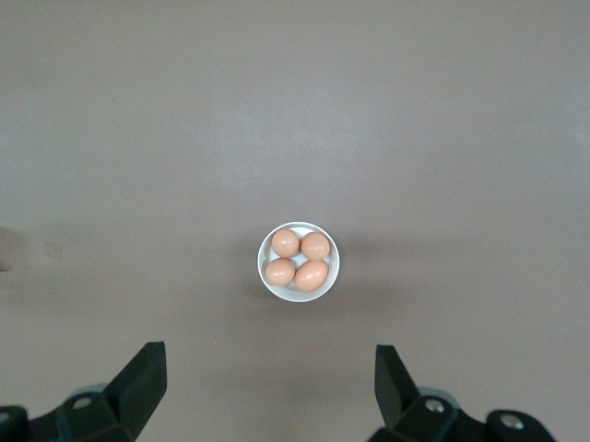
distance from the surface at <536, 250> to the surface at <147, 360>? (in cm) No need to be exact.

60 centimeters

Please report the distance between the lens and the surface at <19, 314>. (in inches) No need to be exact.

23 inches

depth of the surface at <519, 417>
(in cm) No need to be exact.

9 centimeters

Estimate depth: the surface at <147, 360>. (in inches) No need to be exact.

5 inches

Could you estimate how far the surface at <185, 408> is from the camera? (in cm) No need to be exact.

60 centimeters

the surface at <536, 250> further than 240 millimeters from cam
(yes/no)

yes

